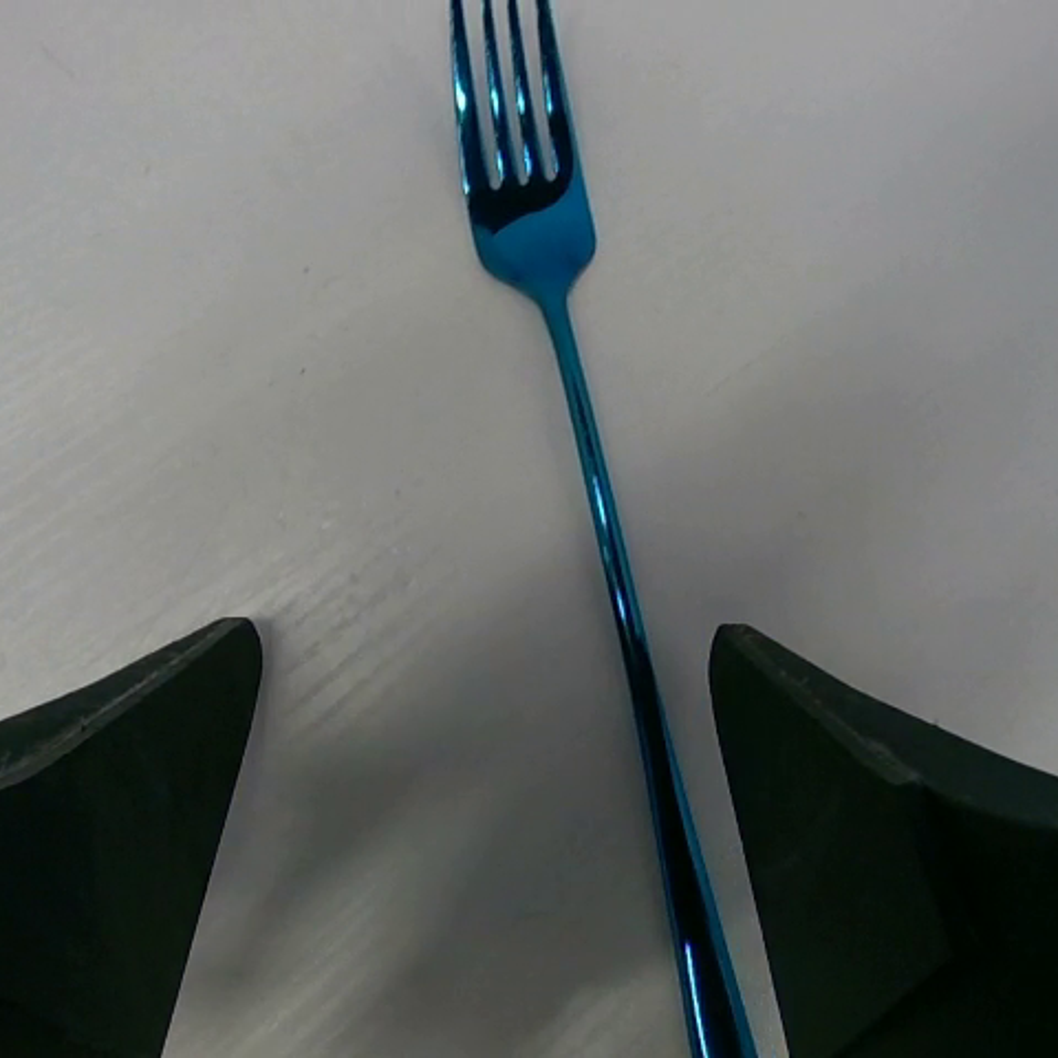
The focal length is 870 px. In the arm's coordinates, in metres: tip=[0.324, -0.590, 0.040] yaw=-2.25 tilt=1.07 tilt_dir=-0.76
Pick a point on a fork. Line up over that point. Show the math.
Fork: at (527, 208)
Where the gripper would land: (482, 642)
Offset right in the image ≈ 0.007 m
Offset up in the image ≈ 0.080 m
Image right, in the arm's axes = (cos(yaw), sin(yaw)) = (cos(-2.25), sin(-2.25)) = (-0.628, -0.778)
Image up, in the arm's axes = (-sin(yaw), cos(yaw)) = (0.778, -0.628)
Move = offset right · image right + offset up · image up = 0.007 · (-0.628, -0.778) + 0.080 · (0.778, -0.628) = (0.058, -0.056) m
Goal = tip + move = (0.324, -0.590) + (0.058, -0.056) = (0.382, -0.646) m
Length of the move = √(0.058² + (-0.056)²) = 0.081 m
Lined up to begin with (within 0.02 m)? 0.081 ≥ 0.02, so no
